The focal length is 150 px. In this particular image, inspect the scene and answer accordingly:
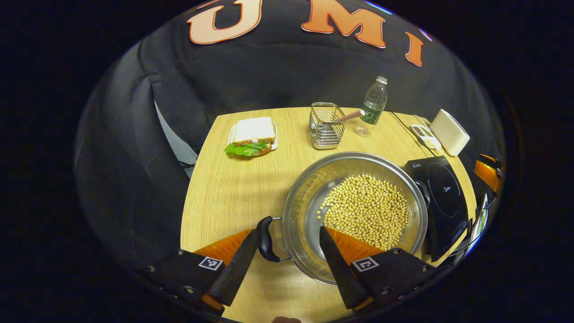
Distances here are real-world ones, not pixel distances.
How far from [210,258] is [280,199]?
216 mm

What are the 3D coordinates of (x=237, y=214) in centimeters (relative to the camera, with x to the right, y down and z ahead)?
(-9.6, 11.3, 25.7)

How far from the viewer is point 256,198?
0.923 feet

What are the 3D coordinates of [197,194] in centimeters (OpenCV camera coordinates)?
(-20.7, 8.0, 28.1)

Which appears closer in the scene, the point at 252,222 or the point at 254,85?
the point at 252,222

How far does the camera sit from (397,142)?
39.0cm

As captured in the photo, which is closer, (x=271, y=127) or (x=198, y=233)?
(x=198, y=233)

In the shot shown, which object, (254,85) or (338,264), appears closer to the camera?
(338,264)

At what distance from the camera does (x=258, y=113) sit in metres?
0.502

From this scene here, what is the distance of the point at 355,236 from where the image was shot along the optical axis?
21.5 cm

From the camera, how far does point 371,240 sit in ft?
0.652

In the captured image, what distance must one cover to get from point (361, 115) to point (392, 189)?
0.188 meters

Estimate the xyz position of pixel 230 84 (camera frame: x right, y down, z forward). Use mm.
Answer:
(-221, -361, 458)

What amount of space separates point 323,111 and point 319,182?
0.237m

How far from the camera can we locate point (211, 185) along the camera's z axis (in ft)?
0.982

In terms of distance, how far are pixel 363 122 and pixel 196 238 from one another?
54.4 centimetres

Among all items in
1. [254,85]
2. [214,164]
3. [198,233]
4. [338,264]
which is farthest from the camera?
[254,85]

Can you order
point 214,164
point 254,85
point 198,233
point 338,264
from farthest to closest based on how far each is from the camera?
point 254,85, point 214,164, point 198,233, point 338,264

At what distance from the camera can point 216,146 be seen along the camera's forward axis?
15.14 inches

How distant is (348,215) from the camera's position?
24.3 cm

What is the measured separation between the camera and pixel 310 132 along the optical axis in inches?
15.33

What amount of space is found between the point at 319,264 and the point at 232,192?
0.233 metres

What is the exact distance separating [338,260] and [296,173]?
248 millimetres
